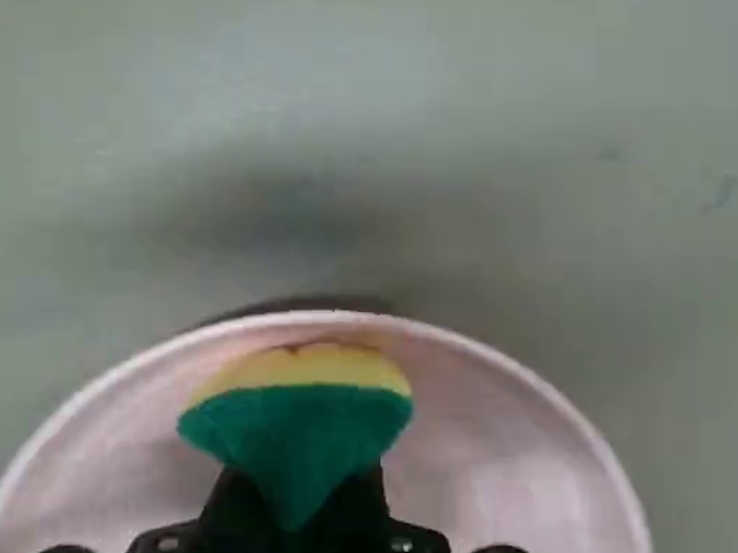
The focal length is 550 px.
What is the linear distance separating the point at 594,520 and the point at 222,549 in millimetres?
116

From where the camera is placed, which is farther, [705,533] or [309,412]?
[705,533]

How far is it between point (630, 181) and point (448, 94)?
0.06 m

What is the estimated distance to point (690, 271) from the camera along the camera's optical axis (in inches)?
6.81

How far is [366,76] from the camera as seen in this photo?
0.15 meters

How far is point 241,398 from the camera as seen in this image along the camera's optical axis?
0.432ft

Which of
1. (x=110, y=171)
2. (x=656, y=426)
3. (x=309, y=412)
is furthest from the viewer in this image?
(x=656, y=426)

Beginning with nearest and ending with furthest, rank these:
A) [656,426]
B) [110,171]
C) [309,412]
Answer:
[309,412], [110,171], [656,426]

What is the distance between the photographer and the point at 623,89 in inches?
6.36

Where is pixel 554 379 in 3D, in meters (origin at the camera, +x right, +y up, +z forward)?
(0.058, -0.033, 0.175)

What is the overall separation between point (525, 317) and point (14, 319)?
15.3 cm

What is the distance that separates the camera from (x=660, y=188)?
16.8 centimetres

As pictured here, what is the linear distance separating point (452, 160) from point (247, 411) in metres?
0.09

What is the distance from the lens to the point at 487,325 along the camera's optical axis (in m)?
0.17

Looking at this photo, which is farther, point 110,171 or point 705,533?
point 705,533

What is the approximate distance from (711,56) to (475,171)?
7.3cm

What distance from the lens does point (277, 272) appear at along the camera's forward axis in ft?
0.53

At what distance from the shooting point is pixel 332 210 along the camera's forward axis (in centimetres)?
16.0

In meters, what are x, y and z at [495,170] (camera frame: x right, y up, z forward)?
(0.036, 0.030, 0.162)

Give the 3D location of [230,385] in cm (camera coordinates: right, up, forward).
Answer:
(-3.5, -2.7, 13.5)

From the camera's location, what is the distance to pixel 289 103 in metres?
0.15

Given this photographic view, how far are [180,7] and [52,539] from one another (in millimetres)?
158
